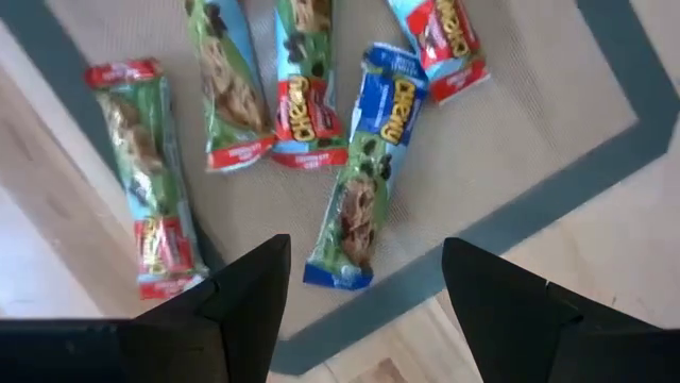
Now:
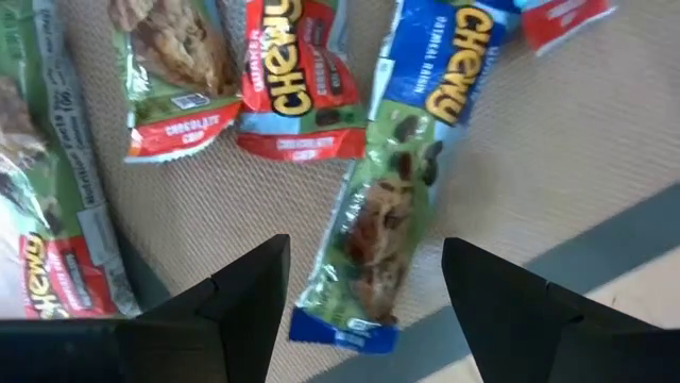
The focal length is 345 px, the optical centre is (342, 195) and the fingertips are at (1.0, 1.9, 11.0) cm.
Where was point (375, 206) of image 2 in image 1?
[354, 193]
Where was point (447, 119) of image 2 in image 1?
[393, 141]
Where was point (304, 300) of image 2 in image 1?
[313, 255]
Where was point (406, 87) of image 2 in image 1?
[369, 124]
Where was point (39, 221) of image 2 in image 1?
[153, 209]
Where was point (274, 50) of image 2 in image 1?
[294, 106]
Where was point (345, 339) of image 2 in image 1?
[340, 284]
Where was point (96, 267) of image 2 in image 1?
[184, 237]
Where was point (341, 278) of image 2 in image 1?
[336, 239]
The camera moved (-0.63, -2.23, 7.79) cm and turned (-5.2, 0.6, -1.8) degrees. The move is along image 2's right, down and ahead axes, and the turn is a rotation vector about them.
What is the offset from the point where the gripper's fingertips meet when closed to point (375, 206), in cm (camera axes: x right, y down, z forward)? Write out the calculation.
Same point in image 1: (354, 193)
Lens distortion: small
Corrected for the turn = (354, 193) rotated by (5.2, -0.6, 1.8) degrees = (351, 162)
Parallax in y = 162 - 206 = -44 px
Pixels from centre = 162 - 195 = -33 px
Depth = (focal length * move down - pixels from centre * move ahead) / parallax = (345 * (-2.23) - (-33) * 7.79) / (-44) = (-769.35 - (-257.07)) / (-44) = -512.28 / (-44) = 11.6 cm
Right of the camera = (x - centre x) * depth / focal length = (375 - 342) * 11.6 / 345 = 1.1 cm
Down from the camera = (y - centre y) * depth / focal length = (206 - 195) * 11.6 / 345 = 0.4 cm
Offset = (right, down, depth) - fingertips = (1.1, 0.4, 11.6) - (1.0, 1.9, 11.0) = (0.1, -1.5, 0.6) cm
Between the fingers? maybe
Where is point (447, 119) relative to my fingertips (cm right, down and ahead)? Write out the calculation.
Same point in image 1: (393, 141)
Lens distortion: small
Corrected for the turn = (393, 141) rotated by (5.2, -0.6, 1.8) degrees = (392, 110)
Parallax in x = 392 - 447 = -55 px
Pixels from centre = 392 - 342 = 50 px
Depth = (focal length * move right - pixels from centre * move ahead) / parallax = (345 * (-0.63) - 50 * 7.79) / (-55) = (-217.35 - 389.5) / (-55) = -606.85 / (-55) = 11.0 cm
Right of the camera = (x - centre x) * depth / focal length = (447 - 342) * 11.0 / 345 = 3.3 cm
Down from the camera = (y - centre y) * depth / focal length = (119 - 195) * 11.0 / 345 = -2.4 cm
Offset = (right, down, depth) - fingertips = (3.3, -2.4, 11.0) - (1.0, 1.9, 11.0) = (2.3, -4.3, 0.0) cm
Between the fingers? no
